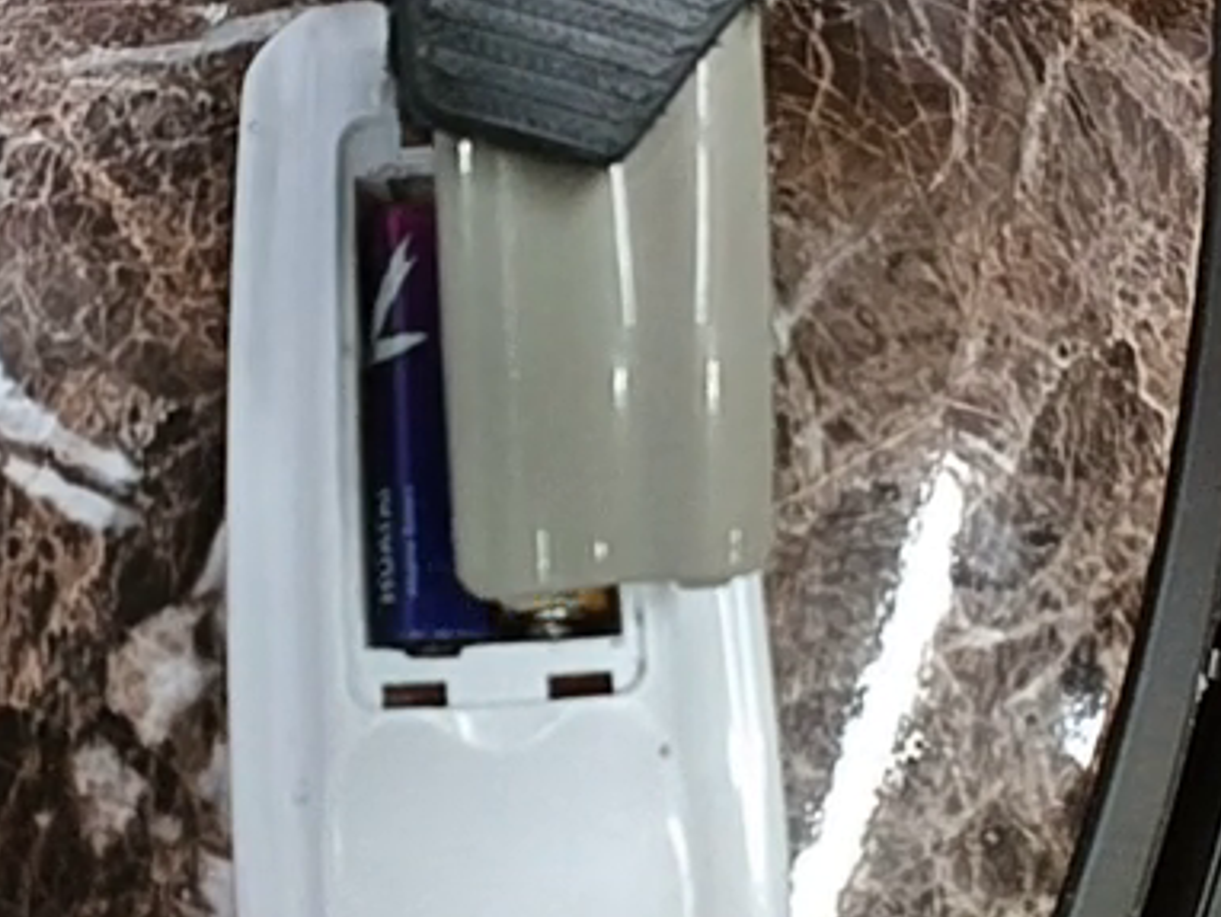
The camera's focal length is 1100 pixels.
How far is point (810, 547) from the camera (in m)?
0.113
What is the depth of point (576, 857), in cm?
8.3
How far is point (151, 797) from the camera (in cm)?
10.3
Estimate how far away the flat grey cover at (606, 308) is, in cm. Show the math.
Actual span ≈ 2.3 cm
Endpoints: (441, 315), (773, 301)
Span in pixels = √((773 - 441)² + (315 - 301)²) = 332 px
Depth = focal length × actual span / span in pixels = 1100 × 2.3 / 332 = 7.6 cm
